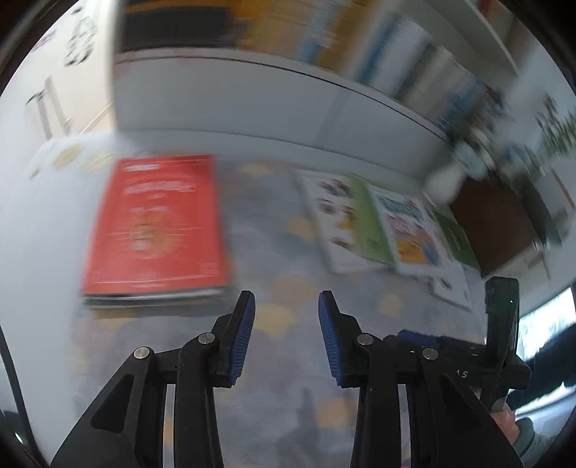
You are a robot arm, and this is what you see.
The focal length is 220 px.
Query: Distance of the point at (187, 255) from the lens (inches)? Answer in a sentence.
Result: The distance between the lens and the point at (187, 255) is 8.6 inches.
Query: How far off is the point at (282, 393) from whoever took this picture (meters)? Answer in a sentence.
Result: The point at (282, 393) is at a depth of 0.200 meters.
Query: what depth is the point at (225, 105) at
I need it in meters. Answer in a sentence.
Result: The point at (225, 105) sits 0.377 meters from the camera.
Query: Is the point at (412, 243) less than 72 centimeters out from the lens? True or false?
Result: True.
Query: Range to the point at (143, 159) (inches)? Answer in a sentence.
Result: In this image, the depth of the point at (143, 159) is roughly 11.1 inches.
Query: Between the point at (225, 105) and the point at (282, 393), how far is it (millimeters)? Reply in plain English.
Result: Straight-line distance, the point at (282, 393) to the point at (225, 105): 488 millimeters.
